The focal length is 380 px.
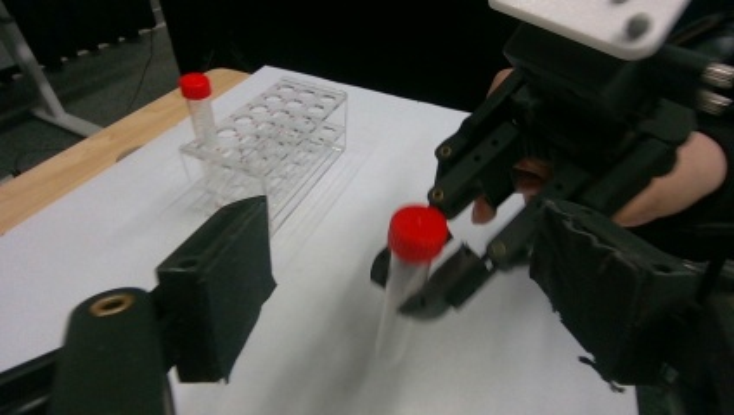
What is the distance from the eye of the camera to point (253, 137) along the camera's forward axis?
0.326m

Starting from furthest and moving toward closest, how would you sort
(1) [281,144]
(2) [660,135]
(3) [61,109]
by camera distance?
(3) [61,109]
(1) [281,144]
(2) [660,135]

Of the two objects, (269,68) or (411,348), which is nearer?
(411,348)

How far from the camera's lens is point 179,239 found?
327 mm

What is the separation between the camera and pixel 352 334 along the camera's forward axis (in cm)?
27.2

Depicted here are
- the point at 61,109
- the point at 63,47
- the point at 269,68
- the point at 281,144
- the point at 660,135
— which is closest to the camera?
the point at 660,135

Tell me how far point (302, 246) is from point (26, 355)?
0.649 feet

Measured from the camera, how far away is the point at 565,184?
0.148 metres

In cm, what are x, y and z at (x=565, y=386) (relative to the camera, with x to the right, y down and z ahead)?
(13.4, 12.0, 25.2)

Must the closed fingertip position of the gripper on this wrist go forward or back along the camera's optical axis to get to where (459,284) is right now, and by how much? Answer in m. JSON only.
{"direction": "forward", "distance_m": 0.037}

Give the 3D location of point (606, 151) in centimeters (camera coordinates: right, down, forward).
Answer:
(9.1, -2.2, 14.2)

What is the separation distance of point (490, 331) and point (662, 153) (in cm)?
18.3

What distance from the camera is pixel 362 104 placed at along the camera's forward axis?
51.9cm

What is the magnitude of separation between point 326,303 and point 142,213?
0.197 meters

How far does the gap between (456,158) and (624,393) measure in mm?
208

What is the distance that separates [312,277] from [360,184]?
127mm

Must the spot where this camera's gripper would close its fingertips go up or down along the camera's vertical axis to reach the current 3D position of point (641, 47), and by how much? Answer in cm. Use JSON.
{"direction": "up", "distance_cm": 5.5}

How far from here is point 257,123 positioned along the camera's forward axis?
34.0 cm

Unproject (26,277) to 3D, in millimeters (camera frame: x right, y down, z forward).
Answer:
(-263, 54, 289)

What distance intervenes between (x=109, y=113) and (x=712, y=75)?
193.1 centimetres

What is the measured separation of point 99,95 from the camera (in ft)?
5.564

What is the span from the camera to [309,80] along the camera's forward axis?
577mm

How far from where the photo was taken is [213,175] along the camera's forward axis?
1.065ft

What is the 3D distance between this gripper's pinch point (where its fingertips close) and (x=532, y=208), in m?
0.068

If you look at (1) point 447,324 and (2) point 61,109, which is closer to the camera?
(1) point 447,324

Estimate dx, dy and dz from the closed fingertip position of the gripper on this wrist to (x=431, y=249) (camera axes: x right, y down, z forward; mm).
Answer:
(13, 7, 20)
